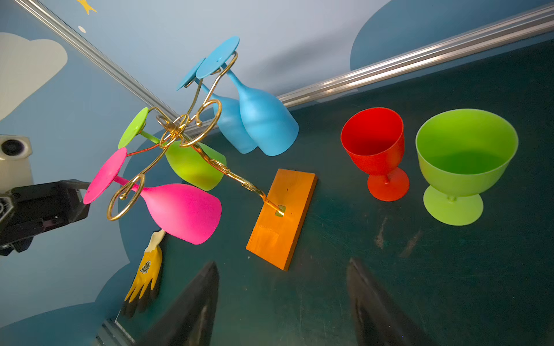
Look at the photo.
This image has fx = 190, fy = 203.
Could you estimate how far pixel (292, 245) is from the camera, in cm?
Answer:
Maybe 42.5 cm.
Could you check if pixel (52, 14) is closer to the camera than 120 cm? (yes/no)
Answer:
Yes
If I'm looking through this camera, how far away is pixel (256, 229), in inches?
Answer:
Pixel (256, 229) sits about 19.5 in away.
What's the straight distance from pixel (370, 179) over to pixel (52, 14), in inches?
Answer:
They're about 41.5 in apart.
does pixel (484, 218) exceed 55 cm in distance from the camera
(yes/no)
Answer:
No
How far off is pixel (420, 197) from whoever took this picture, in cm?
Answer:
I'd say 35.4 cm.
